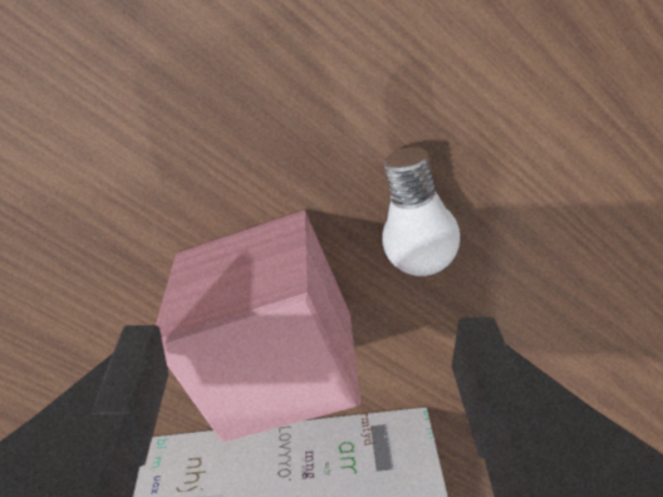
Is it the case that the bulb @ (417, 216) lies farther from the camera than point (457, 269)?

no

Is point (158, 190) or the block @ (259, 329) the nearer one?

Closer: the block @ (259, 329)

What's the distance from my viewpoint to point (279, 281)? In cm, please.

Somewhere near 14.7 cm.

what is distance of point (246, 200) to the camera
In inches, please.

I'd say 6.7 in.

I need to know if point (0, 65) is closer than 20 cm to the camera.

yes

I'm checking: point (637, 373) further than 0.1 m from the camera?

yes

